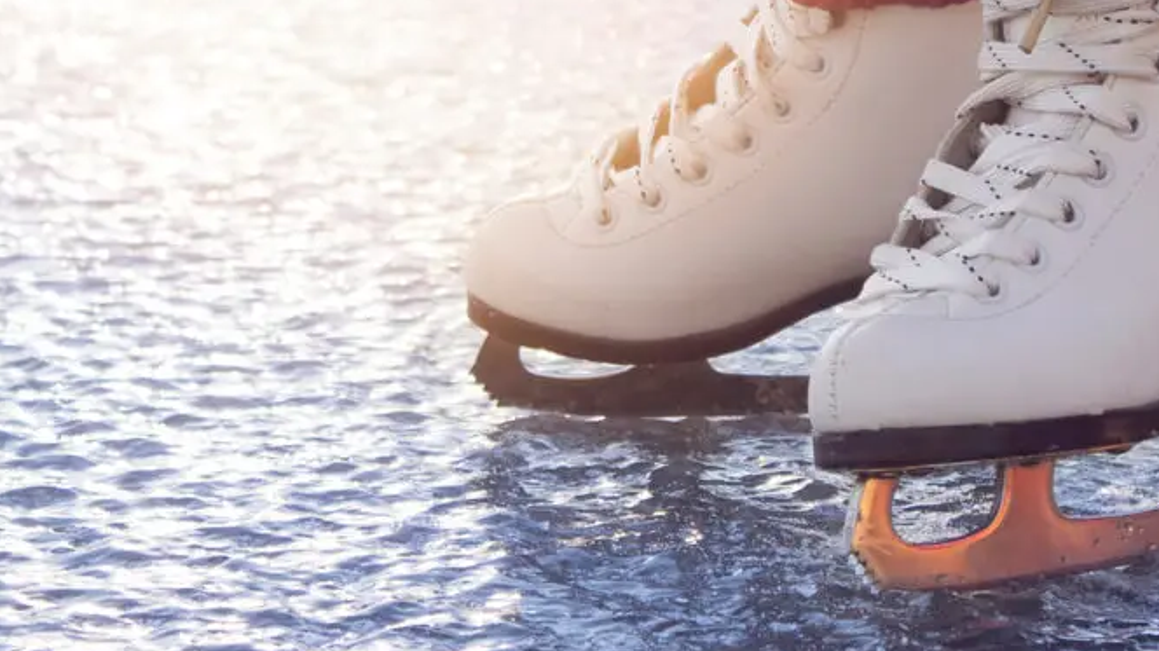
> How much distance separates the camera from the white shoelace at x=1032, y=117?
1.51 m
